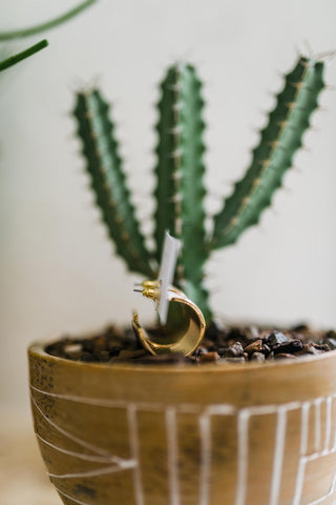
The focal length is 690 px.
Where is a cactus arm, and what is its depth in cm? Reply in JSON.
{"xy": [182, 178], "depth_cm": 23.4}
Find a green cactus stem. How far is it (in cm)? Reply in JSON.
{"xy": [192, 169], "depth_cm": 23.6}
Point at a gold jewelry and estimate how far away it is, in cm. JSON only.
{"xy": [174, 334], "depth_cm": 21.6}
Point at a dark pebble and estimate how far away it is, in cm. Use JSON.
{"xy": [288, 347], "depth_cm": 18.7}
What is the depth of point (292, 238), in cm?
30.1
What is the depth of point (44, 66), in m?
0.29
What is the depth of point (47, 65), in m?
0.29
